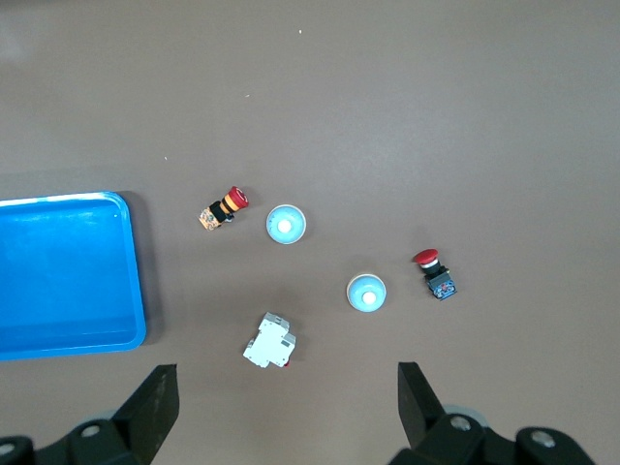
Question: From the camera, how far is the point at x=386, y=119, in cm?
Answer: 59.1

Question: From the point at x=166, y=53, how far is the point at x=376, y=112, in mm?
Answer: 344

